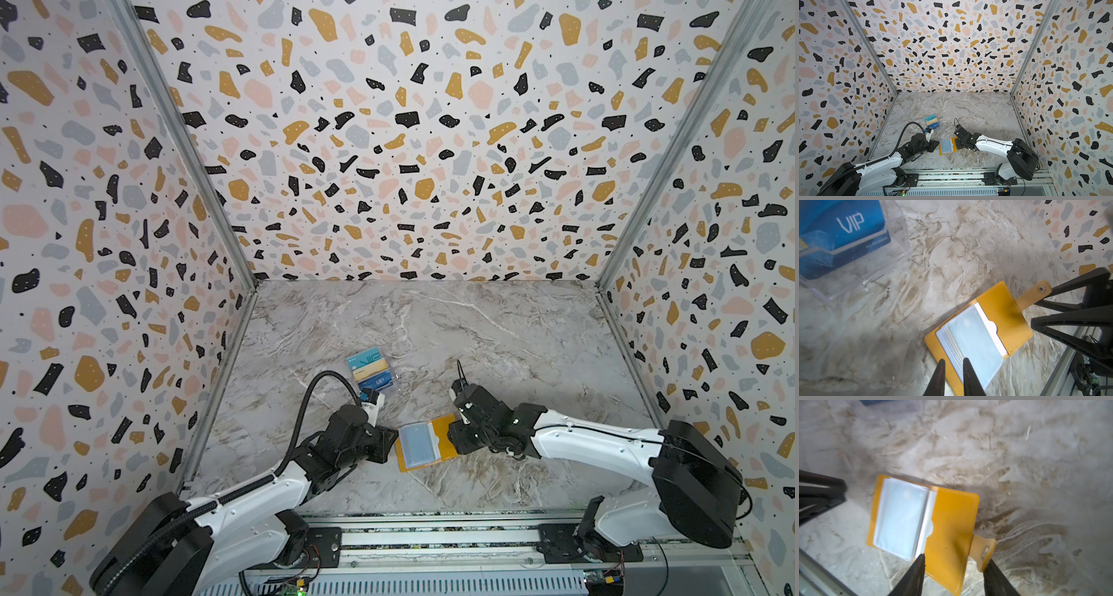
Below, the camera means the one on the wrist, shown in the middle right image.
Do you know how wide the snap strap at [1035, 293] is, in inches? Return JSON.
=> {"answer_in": 0.9}
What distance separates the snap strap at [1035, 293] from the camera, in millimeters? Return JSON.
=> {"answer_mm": 169}
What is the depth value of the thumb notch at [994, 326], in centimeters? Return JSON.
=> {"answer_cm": 17.7}
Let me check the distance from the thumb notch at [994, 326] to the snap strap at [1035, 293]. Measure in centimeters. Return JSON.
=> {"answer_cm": 7.7}
